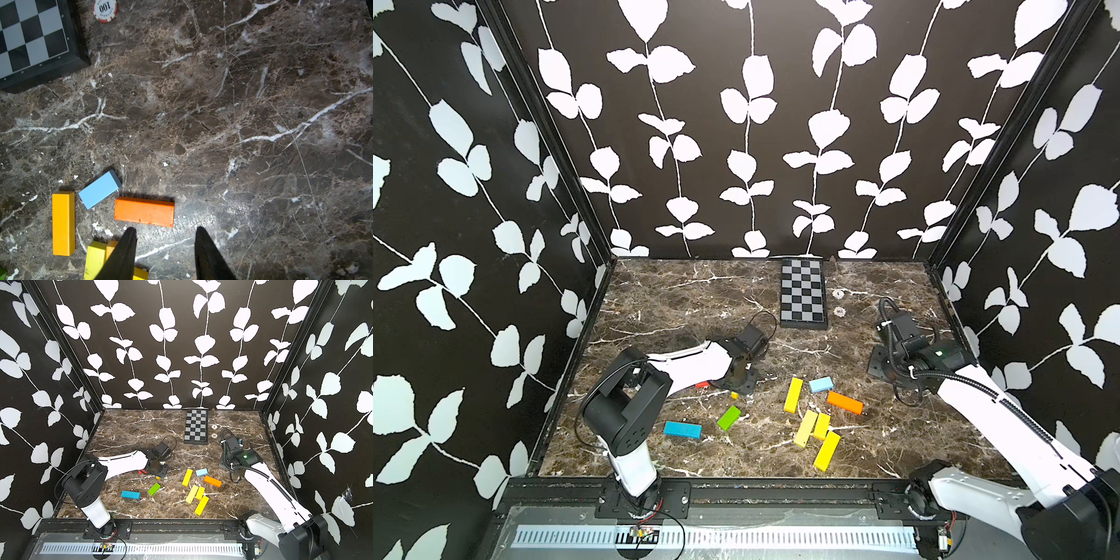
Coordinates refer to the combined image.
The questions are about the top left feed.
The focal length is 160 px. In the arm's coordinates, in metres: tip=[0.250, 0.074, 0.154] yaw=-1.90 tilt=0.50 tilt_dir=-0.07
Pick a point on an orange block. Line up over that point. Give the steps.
Orange block: at (144, 211)
Going straight down, the gripper lands at: (178, 179)
Gap right in the image ≈ -0.048 m
Gap up in the image ≈ -0.043 m
Image right, in the arm's axes = (cos(yaw), sin(yaw)) = (cos(-1.90), sin(-1.90)) = (-0.323, -0.946)
Image up, in the arm's axes = (-sin(yaw), cos(yaw)) = (0.946, -0.323)
Move = gap right × image right + gap up × image up = -0.048 × (-0.323, -0.946) + (-0.043) × (0.946, -0.323) = (-0.025, 0.059) m
Target = tip + move = (0.250, 0.074) + (-0.025, 0.059) = (0.225, 0.133) m
Distance to move = √((-0.025)² + 0.059²) = 0.064 m
Lined up to begin with (within 0.02 m)? 0.064 ≥ 0.02, so no
